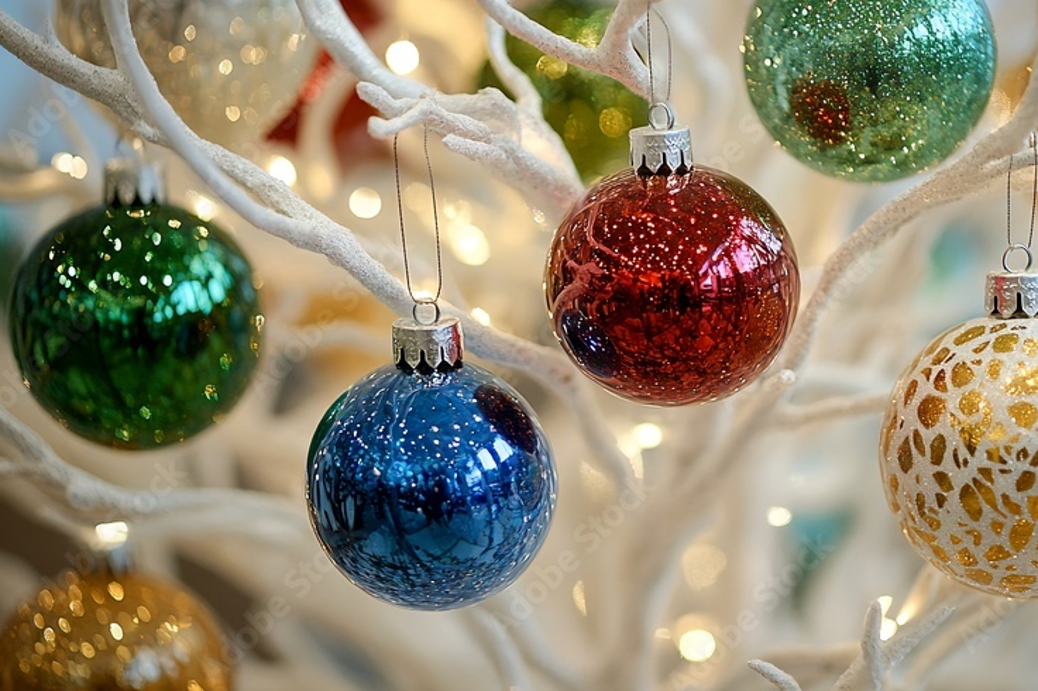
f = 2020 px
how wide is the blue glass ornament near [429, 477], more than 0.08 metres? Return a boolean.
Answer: false
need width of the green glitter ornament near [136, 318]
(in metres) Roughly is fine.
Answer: I'd put it at 0.07 metres.
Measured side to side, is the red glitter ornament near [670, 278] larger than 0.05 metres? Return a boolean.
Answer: true
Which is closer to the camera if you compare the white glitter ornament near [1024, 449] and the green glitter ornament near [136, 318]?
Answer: The white glitter ornament, it seems.
